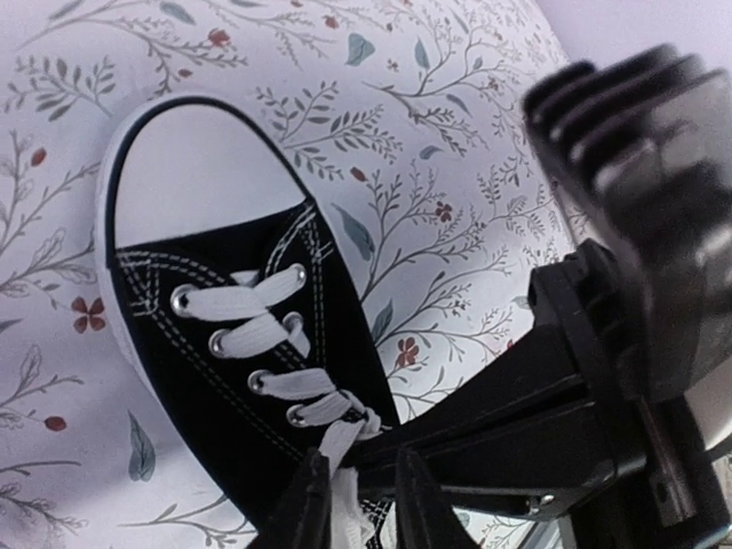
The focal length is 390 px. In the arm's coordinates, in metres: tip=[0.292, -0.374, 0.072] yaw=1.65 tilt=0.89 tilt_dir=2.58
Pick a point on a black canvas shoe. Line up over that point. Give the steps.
Black canvas shoe: pixel (235, 311)
Going straight down, the gripper lands at: (267, 428)
Offset right in the picture ≈ -0.029 m
Offset up in the picture ≈ 0.041 m
Picture right, in the arm's axes = (cos(yaw), sin(yaw)) = (cos(1.65), sin(1.65)) = (-0.079, 0.997)
Picture up, in the arm's axes = (-sin(yaw), cos(yaw)) = (-0.997, -0.079)
Move = offset right × picture right + offset up × picture up = -0.029 × (-0.079, 0.997) + 0.041 × (-0.997, -0.079) = (-0.039, -0.032) m
New position = tip + move = (0.292, -0.374) + (-0.039, -0.032) = (0.253, -0.406) m
Length of the move = √((-0.039)² + (-0.032)²) = 0.050 m
Lined up to begin with (within 0.02 m)? 0.050 ≥ 0.02, so no
